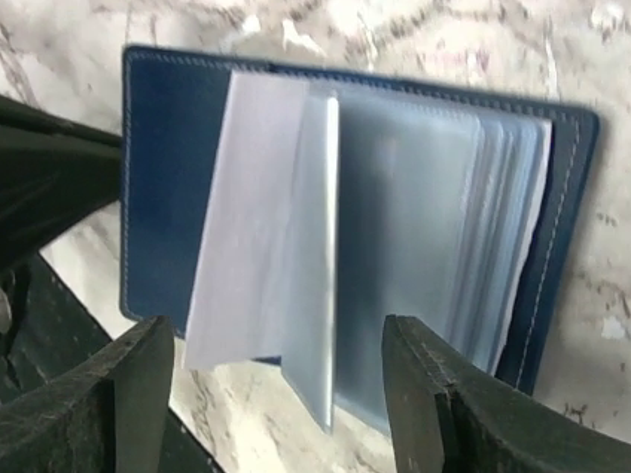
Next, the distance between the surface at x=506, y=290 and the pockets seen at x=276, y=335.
approximately 78 millimeters
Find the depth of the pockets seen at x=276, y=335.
approximately 210 millimeters
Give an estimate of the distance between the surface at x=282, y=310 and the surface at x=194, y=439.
approximately 111 millimeters
